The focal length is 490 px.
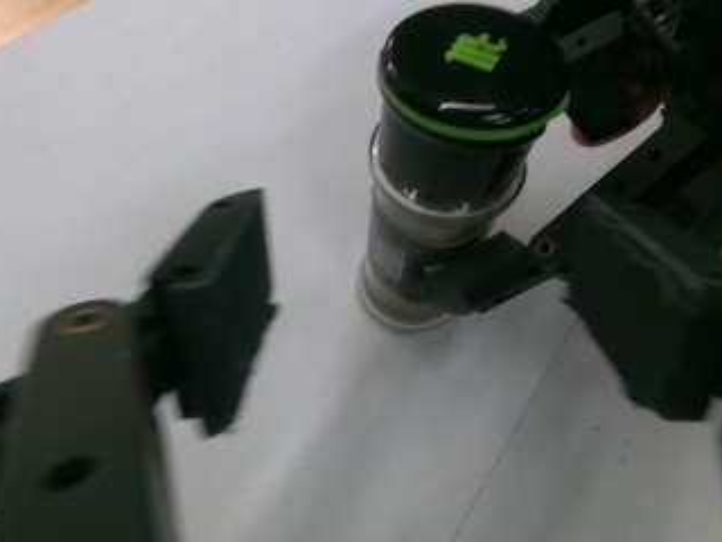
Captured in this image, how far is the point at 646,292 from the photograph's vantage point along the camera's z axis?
0.256 feet

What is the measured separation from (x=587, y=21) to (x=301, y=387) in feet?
0.485

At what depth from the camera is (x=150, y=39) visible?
262 millimetres

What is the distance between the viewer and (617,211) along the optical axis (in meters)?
0.092

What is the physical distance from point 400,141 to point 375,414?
0.101m

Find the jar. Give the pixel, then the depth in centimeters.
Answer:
(445, 215), 12.0 centimeters

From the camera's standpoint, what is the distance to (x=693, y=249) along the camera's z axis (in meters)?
0.077

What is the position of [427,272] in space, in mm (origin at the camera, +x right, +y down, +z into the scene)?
(20, 0, 145)

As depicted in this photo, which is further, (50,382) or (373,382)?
(373,382)

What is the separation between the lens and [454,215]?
0.120 m

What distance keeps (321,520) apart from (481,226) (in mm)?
104

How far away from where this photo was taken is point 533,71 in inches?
3.92

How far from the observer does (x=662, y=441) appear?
16.9 centimetres

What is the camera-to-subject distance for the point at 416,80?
9.8 cm

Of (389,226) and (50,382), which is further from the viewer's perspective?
(389,226)

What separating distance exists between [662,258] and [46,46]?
29.5 centimetres

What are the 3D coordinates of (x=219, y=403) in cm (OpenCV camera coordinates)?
(-2.4, 2.3, 8.6)

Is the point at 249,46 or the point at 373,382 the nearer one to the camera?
the point at 373,382
